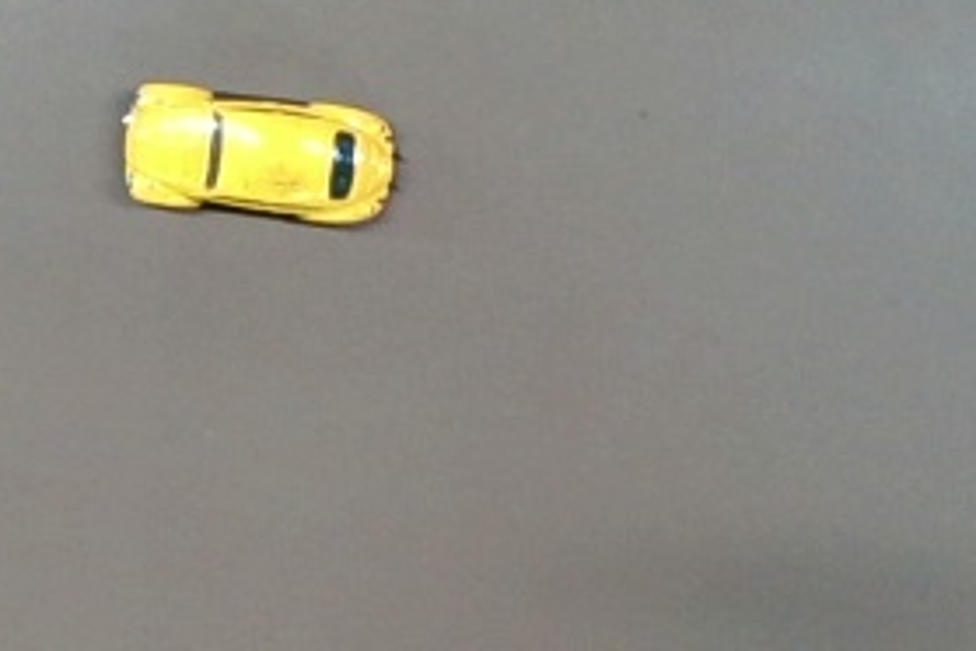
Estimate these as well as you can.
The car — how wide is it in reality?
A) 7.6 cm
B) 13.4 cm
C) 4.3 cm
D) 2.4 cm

C) 4.3 cm

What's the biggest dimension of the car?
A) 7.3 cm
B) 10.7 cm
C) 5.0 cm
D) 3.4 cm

B) 10.7 cm

